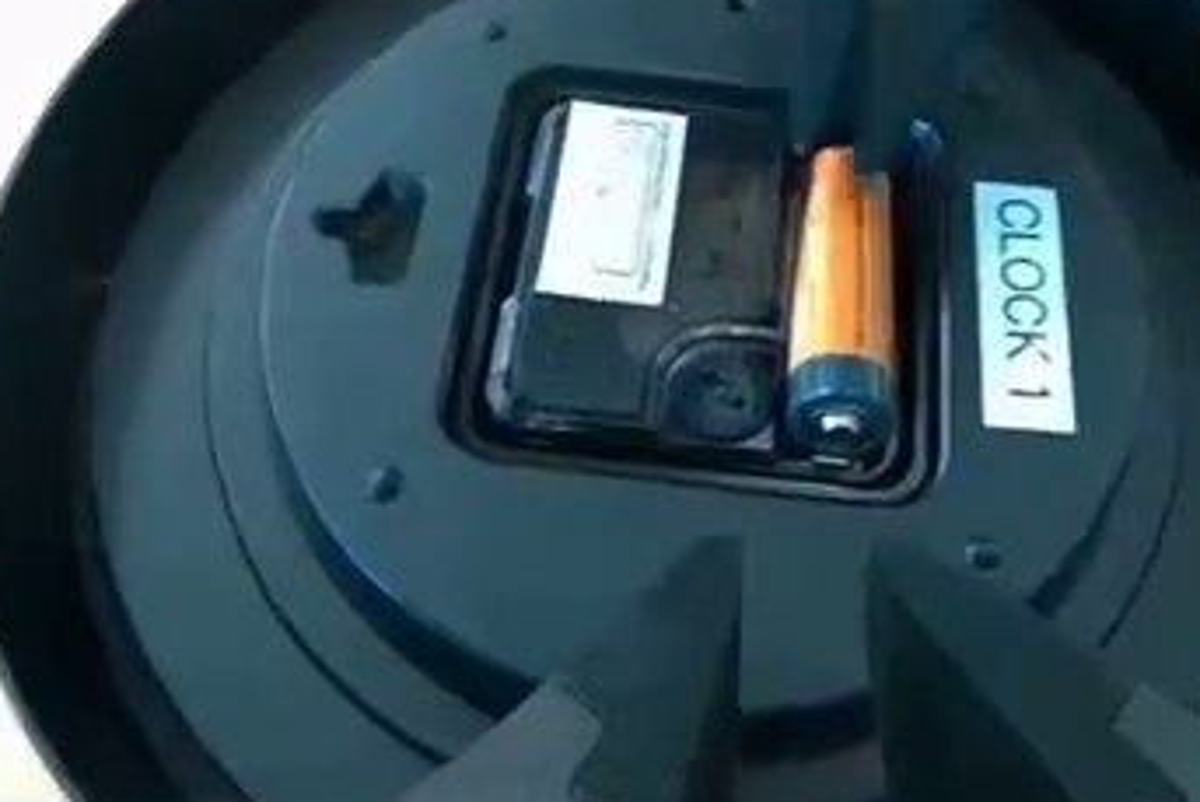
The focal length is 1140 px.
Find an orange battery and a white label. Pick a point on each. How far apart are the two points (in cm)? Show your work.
Orange battery: at (841, 306), depth ≈ 15.6 cm
White label: at (1026, 355), depth ≈ 16.1 cm
Gap in the image plane ≈ 2.8 cm
Depth gap = 16.1 - 15.6 = 0.5 cm
Straight-line distance = √(gap in the image plane² + depth gap²) = √(2.8² + 0.5²) = 2.8 cm
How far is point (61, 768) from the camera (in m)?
0.136
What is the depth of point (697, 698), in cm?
7.2
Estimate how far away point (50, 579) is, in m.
0.153
